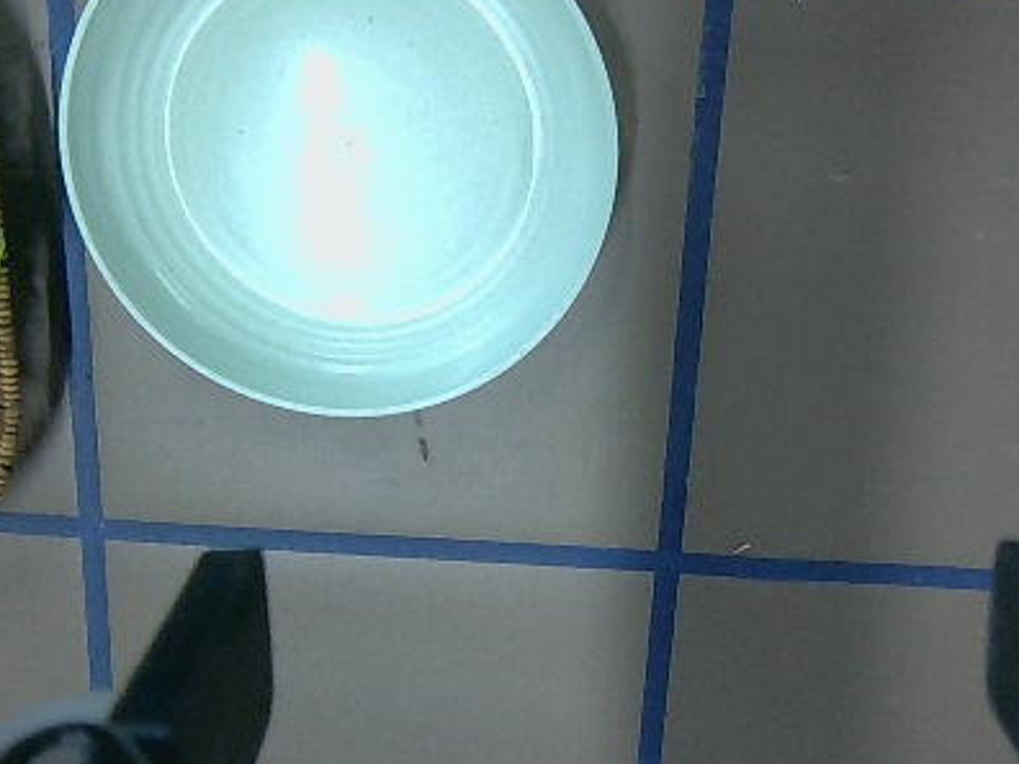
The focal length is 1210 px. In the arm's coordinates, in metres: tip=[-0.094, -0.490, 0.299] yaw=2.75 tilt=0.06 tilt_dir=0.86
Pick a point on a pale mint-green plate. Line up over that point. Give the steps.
Pale mint-green plate: pixel (340, 127)
Where the gripper would land: (605, 181)
Offset right in the image ≈ -0.095 m
Offset up in the image ≈ 0.019 m
Image right, in the arm's axes = (cos(yaw), sin(yaw)) = (cos(2.75), sin(2.75)) = (-0.924, 0.382)
Image up, in the arm's axes = (-sin(yaw), cos(yaw)) = (-0.382, -0.924)
Move = offset right × image right + offset up × image up = -0.095 × (-0.924, 0.382) + 0.019 × (-0.382, -0.924) = (0.081, -0.054) m
Target = tip + move = (-0.094, -0.490) + (0.081, -0.054) = (-0.013, -0.544) m
Length of the move = √(0.081² + (-0.054)²) = 0.097 m
Lined up before the move (within 0.02 m)? 0.097 ≥ 0.02, so no
